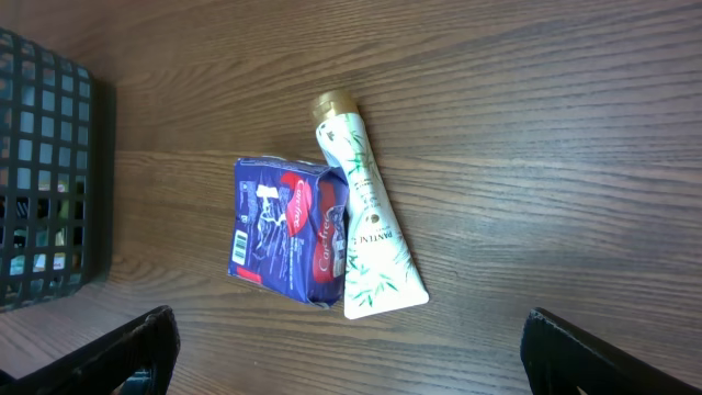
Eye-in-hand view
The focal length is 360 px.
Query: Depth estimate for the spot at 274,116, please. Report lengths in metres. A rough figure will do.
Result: 0.43 m
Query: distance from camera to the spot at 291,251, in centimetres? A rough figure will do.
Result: 32 cm
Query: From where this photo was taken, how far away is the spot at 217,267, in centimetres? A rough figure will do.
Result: 45 cm
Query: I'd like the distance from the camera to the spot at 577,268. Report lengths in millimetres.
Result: 278 mm
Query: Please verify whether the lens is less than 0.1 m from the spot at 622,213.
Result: no
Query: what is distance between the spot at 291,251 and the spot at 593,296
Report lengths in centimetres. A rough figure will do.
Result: 25 cm
